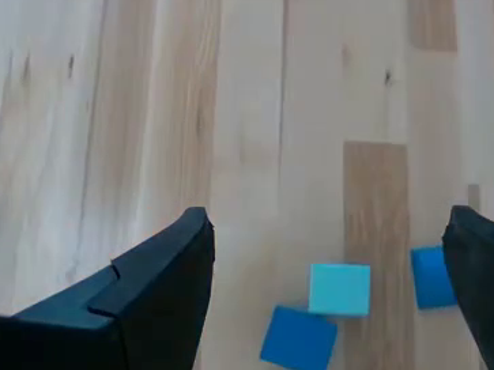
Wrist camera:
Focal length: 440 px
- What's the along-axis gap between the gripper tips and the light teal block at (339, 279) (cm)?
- 12.5 cm
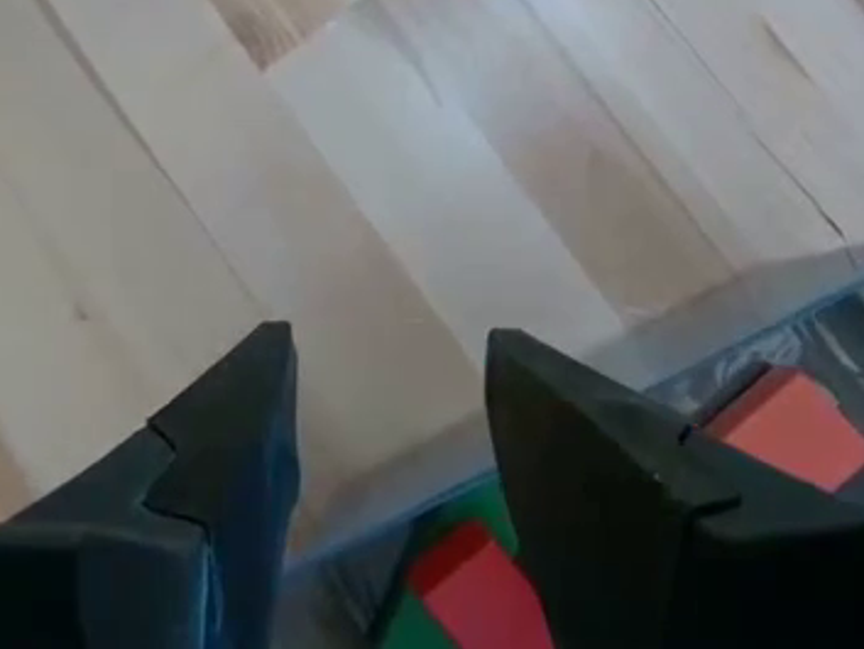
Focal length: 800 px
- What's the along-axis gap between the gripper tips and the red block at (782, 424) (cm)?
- 8.4 cm
